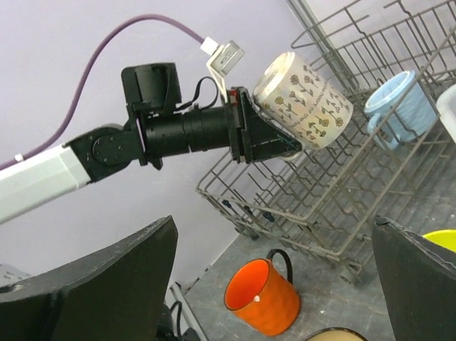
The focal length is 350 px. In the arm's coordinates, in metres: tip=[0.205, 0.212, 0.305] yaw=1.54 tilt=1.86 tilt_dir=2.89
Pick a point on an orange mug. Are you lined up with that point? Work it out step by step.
Orange mug: pixel (260, 295)
Where the gripper would land if it went straight down: below the picture
Error right in the picture: about -0.185 m
Error up in the picture: about 0.214 m
Picture right, in the arm's axes = (cos(yaw), sin(yaw)) = (cos(1.54), sin(1.54)) = (0.031, 1.000)
Picture up, in the arm's axes = (-sin(yaw), cos(yaw)) = (-1.000, 0.031)
Move = error right * picture right + error up * picture up = -0.185 * (0.031, 1.000) + 0.214 * (-1.000, 0.031) = (-0.220, -0.178) m
Target = tip + move = (0.205, 0.212) + (-0.220, -0.178) = (-0.015, 0.034) m
Distance to move = sqrt((-0.220)^2 + (-0.178)^2) = 0.283 m
Lined up (within 0.02 m)? 0.283 >= 0.02, so no
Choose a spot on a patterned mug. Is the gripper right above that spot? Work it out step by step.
Patterned mug: pixel (298, 99)
Where the gripper would land if it went straight down: below the picture
Error right in the picture: about 0.000 m
Error up in the picture: about 0.317 m
Picture right, in the arm's axes = (cos(yaw), sin(yaw)) = (cos(1.54), sin(1.54)) = (0.031, 1.000)
Picture up, in the arm's axes = (-sin(yaw), cos(yaw)) = (-1.000, 0.031)
Move = error right * picture right + error up * picture up = 0.000 * (0.031, 1.000) + 0.317 * (-1.000, 0.031) = (-0.317, 0.010) m
Target = tip + move = (0.205, 0.212) + (-0.317, 0.010) = (-0.112, 0.222) m
Distance to move = sqrt((-0.317)^2 + 0.010^2) = 0.317 m
Lined up (within 0.02 m)? 0.317 >= 0.02, so no
